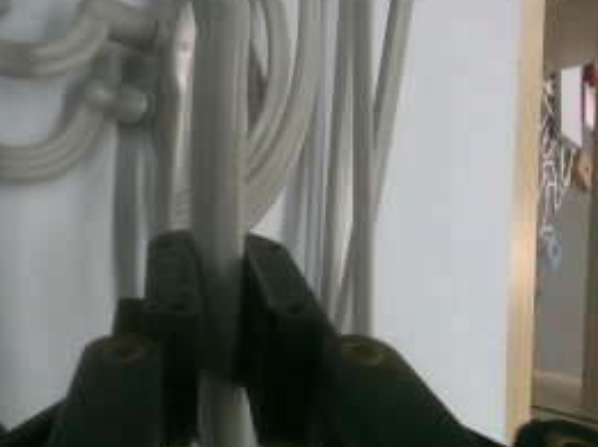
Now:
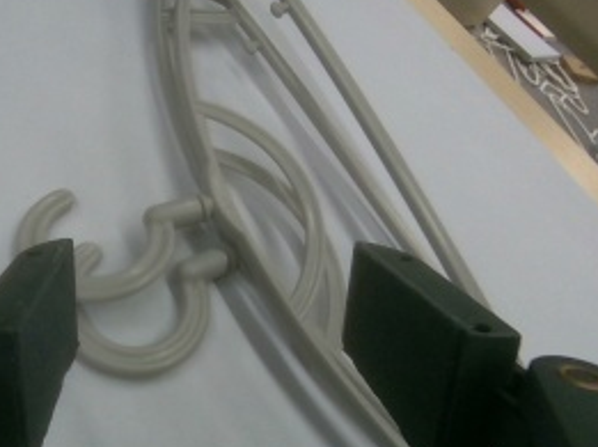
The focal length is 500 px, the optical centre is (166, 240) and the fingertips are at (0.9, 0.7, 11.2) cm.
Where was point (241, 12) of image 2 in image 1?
out of view
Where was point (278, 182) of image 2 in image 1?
[255, 60]
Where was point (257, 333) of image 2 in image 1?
[127, 199]
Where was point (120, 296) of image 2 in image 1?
out of view
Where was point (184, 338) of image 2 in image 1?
[44, 158]
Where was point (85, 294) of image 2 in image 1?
out of view
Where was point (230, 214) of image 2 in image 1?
[180, 60]
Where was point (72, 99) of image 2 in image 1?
out of view
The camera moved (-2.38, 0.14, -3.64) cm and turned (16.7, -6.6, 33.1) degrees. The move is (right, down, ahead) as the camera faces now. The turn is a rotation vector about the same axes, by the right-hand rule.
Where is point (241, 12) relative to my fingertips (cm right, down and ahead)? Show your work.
Same point in image 1: out of view, so can't triangulate
Estimated depth: about 31.9 cm
Right of the camera = (x - centre x) * depth / focal length = (241 - 166) * 31.9 / 500 = 4.8 cm
Down from the camera = (y - centre y) * depth / focal length = (12 - 240) * 31.9 / 500 = -14.5 cm
Offset = (right, down, depth) - fingertips = (4.8, -14.5, 31.9) - (0.9, 0.7, 11.2) = (3.9, -15.2, 20.7) cm
Between the fingers? no
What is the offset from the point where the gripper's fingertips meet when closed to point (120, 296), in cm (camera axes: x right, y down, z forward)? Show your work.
Same point in image 1: out of view, so can't triangulate
Estimated depth: about 19.3 cm
Right of the camera = (x - centre x) * depth / focal length = (120 - 166) * 19.3 / 500 = -1.8 cm
Down from the camera = (y - centre y) * depth / focal length = (296 - 240) * 19.3 / 500 = 2.2 cm
Offset = (right, down, depth) - fingertips = (-1.8, 2.2, 19.3) - (0.9, 0.7, 11.2) = (-2.7, 1.5, 8.1) cm
Between the fingers? no
